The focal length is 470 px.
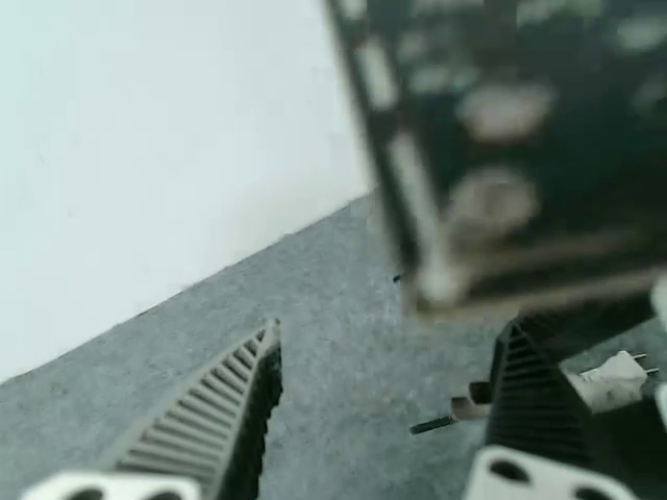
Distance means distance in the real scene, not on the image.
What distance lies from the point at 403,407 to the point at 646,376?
0.17 m

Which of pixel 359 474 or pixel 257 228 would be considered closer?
pixel 359 474

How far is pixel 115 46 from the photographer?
36.3 centimetres

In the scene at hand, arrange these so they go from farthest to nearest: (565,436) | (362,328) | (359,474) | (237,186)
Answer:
1. (237,186)
2. (362,328)
3. (359,474)
4. (565,436)

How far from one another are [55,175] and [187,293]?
0.512 feet

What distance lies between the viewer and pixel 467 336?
0.38m

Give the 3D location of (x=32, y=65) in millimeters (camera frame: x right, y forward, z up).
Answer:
(-217, 341, 137)

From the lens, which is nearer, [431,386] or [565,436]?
[565,436]

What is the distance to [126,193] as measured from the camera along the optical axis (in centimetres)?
42.0

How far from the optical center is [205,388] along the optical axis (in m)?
0.10

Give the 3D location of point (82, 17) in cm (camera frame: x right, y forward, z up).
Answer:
(-18.2, 34.4, 17.2)

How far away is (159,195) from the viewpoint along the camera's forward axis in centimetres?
43.6

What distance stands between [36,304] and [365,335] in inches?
11.57

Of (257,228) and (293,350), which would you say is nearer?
(293,350)

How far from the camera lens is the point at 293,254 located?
1.612ft

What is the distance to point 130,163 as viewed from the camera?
41.0 centimetres

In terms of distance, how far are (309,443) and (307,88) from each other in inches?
12.81

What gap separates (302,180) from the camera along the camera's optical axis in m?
0.51

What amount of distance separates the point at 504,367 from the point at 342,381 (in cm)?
27.4

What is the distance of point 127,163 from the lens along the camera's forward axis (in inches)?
16.07

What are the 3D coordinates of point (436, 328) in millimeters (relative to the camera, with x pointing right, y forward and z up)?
(87, 390, -63)

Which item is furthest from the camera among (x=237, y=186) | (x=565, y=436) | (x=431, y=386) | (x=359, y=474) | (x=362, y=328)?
(x=237, y=186)

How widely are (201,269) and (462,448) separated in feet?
1.01
